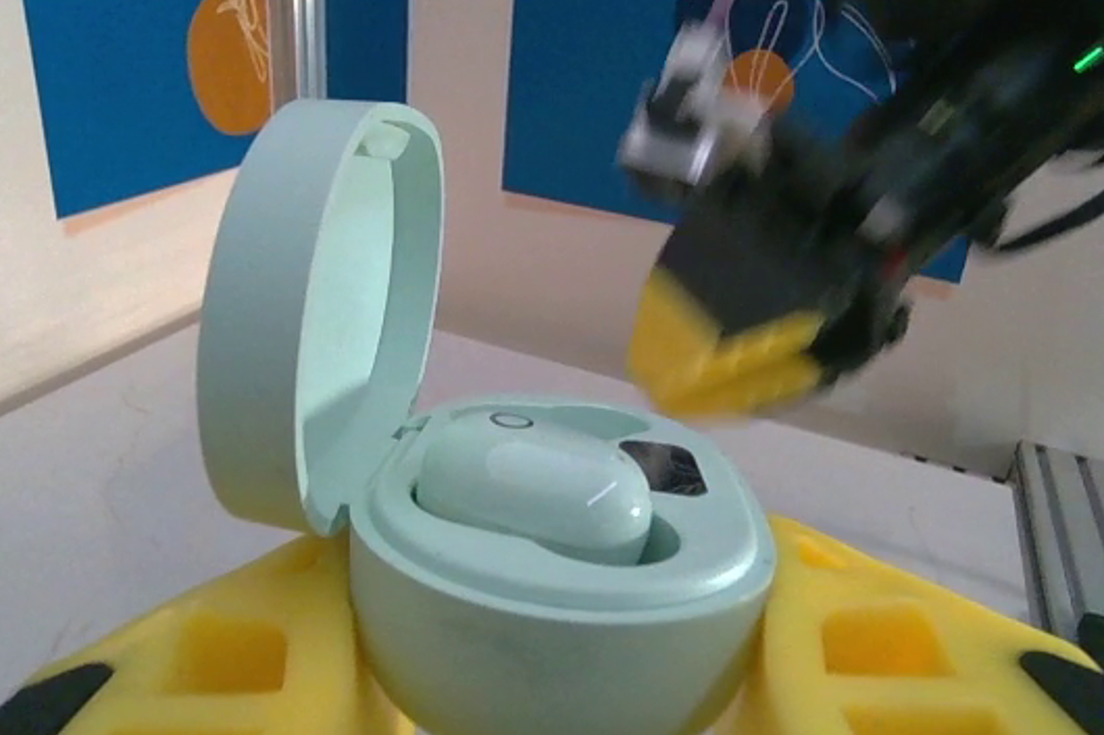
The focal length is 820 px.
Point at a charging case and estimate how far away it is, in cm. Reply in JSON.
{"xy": [534, 654], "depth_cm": 6.7}
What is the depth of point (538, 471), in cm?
8.0
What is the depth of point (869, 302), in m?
0.27
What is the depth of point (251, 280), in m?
0.08
